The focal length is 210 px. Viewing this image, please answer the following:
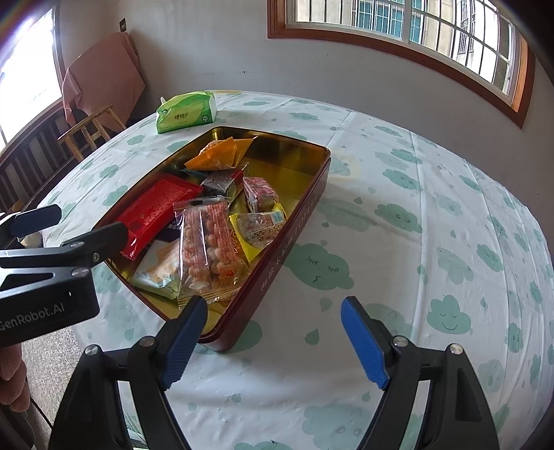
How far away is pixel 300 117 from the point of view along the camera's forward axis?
16.21 inches

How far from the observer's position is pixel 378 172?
288mm

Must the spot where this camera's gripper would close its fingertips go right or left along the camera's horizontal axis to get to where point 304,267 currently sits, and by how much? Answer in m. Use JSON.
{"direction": "right", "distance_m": 0.028}

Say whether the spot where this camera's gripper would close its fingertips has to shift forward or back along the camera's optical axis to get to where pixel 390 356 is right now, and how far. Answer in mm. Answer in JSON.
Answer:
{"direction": "back", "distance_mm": 66}

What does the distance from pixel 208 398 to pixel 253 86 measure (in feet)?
5.01

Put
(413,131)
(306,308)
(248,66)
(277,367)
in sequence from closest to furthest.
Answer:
(277,367)
(306,308)
(413,131)
(248,66)

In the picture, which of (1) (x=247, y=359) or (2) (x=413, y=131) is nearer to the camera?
(1) (x=247, y=359)

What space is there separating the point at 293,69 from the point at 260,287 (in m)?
1.30

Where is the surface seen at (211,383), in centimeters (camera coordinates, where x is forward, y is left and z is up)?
(13.1, 4.7, -11.0)

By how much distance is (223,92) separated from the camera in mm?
588

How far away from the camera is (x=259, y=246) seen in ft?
0.58

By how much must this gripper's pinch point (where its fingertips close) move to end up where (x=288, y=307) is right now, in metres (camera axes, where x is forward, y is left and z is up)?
(0.042, -0.012, -0.020)

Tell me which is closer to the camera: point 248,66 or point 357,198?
point 357,198

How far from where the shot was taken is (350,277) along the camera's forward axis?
186mm

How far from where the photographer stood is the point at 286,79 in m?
1.01

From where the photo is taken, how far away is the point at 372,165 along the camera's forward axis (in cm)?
29.8

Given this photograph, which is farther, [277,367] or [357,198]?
[357,198]

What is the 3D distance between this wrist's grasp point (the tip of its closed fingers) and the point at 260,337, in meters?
0.05

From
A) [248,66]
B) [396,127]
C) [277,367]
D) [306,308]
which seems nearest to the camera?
[277,367]

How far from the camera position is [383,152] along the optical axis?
32.8cm

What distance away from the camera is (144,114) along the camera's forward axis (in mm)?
1810

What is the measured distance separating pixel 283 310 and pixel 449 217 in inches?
10.92

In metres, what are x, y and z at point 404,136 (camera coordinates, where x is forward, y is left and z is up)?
(0.389, -0.312, 0.242)

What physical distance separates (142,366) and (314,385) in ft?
0.41

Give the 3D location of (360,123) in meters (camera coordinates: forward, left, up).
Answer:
(0.411, -0.205, 0.271)

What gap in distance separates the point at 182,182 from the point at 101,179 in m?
0.25

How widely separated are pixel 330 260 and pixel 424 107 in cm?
113.8
